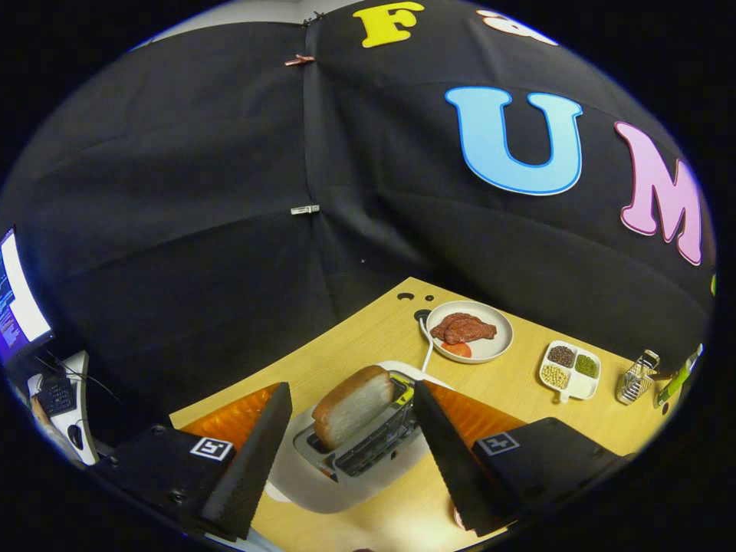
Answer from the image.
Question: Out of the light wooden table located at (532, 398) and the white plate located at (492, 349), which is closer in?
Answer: light wooden table

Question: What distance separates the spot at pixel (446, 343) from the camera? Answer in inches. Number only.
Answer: 19.7

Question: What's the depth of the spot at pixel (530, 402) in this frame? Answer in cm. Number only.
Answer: 33.3

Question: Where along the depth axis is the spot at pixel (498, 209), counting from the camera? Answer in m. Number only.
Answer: 0.555

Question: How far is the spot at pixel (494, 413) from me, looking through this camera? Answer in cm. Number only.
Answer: 8.9

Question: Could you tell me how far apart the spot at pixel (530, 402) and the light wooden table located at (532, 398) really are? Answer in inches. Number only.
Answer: 0.6

